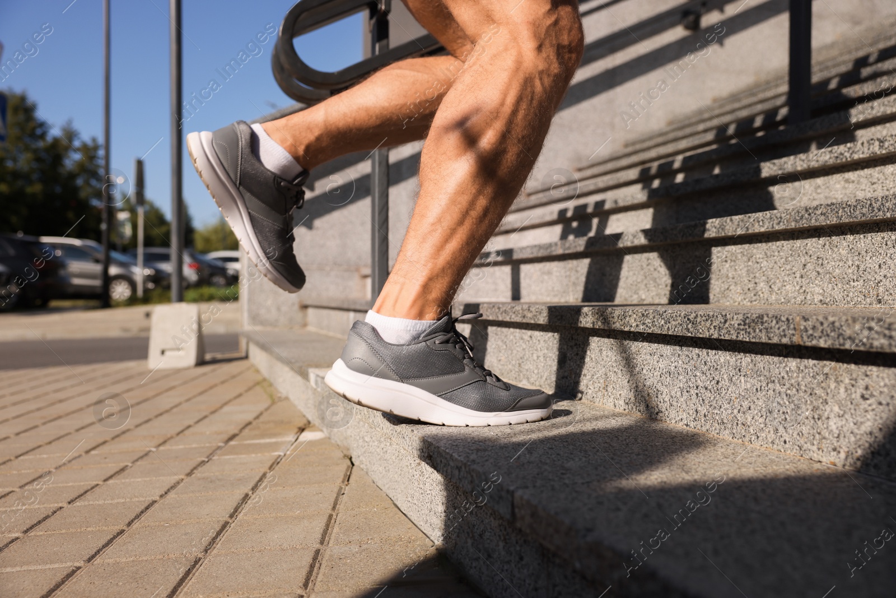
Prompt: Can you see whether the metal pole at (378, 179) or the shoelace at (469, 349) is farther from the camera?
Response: metal pole

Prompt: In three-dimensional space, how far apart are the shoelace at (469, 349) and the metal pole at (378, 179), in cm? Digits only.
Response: 82.4

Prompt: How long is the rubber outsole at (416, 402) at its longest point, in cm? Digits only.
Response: 32.5

